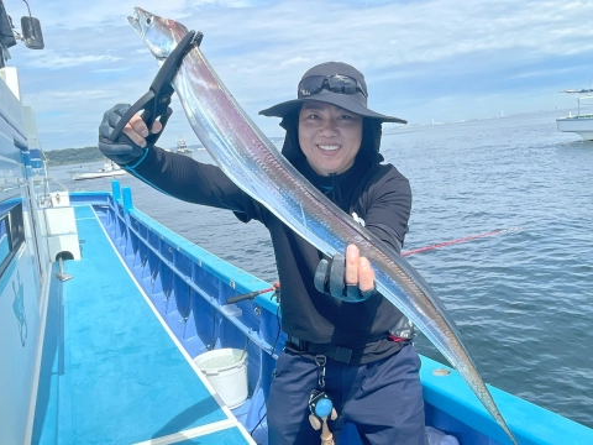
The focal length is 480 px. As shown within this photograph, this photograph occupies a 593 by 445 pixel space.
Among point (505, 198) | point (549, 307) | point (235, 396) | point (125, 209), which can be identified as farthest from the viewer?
point (505, 198)

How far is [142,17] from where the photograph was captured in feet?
7.47

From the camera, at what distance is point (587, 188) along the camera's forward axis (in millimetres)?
22189

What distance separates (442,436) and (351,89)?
2.11 meters

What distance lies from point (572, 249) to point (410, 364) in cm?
1290

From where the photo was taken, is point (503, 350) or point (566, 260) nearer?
point (503, 350)

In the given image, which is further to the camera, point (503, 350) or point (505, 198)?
point (505, 198)

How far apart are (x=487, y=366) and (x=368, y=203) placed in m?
6.60

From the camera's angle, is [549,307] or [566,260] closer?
[549,307]

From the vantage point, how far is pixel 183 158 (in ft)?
8.78

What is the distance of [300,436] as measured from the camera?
2694 mm

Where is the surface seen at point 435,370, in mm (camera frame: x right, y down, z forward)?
(887, 942, 3086)

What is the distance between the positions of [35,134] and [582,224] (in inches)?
629

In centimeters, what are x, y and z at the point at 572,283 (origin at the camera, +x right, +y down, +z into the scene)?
(630, 139, 1103)

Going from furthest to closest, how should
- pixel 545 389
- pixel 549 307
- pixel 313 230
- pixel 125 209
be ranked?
pixel 125 209 > pixel 549 307 > pixel 545 389 > pixel 313 230

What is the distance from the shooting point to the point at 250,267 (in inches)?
628

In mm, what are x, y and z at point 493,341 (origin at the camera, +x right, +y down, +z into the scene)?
(3620, 2190, 8884)

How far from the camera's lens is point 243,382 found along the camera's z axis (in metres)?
4.68

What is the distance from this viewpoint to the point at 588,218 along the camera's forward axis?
54.7 feet

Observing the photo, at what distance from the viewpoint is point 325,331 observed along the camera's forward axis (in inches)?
103

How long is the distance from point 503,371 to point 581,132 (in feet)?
141

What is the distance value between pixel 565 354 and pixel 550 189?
1671cm

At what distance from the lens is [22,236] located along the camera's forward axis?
15.2 feet
